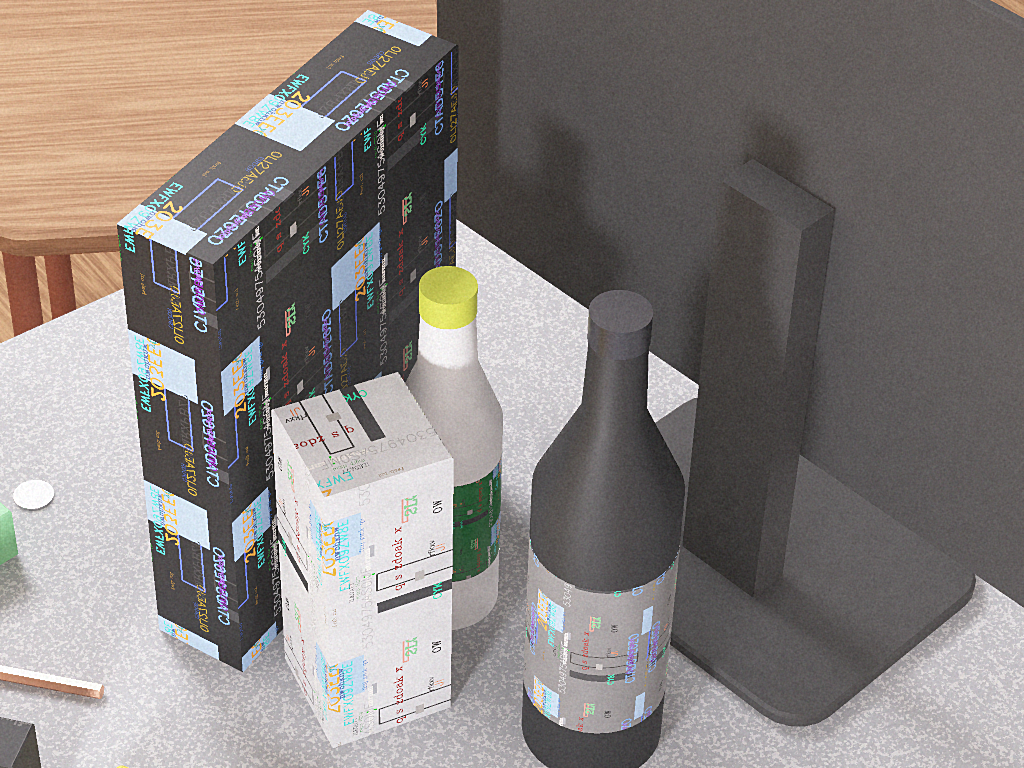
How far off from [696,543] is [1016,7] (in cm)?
204.2

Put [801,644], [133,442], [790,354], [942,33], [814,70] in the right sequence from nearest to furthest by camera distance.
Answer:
1. [942,33]
2. [814,70]
3. [790,354]
4. [801,644]
5. [133,442]

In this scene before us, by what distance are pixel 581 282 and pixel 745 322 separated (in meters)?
0.16

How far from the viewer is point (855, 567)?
4.821ft

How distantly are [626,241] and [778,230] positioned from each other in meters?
0.16

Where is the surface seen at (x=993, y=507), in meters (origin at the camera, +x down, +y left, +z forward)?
(0.063, -0.245, 1.301)

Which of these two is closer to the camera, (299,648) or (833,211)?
(833,211)

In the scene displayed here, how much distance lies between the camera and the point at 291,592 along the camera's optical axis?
136.2 centimetres

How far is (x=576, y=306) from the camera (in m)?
1.64

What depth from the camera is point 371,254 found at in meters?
1.35

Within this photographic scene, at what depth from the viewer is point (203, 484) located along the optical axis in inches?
52.16

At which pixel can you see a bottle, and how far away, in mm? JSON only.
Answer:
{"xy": [603, 560], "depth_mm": 1248}

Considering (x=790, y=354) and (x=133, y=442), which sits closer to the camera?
(x=790, y=354)

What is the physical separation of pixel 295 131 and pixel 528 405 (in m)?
0.34

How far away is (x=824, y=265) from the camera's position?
1302 millimetres

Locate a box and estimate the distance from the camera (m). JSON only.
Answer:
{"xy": [365, 556], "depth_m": 1.286}

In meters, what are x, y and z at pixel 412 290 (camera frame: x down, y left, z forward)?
(-0.052, 0.055, 1.413)

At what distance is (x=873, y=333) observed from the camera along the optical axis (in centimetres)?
130.5

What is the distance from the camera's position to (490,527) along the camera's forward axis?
140.1 cm
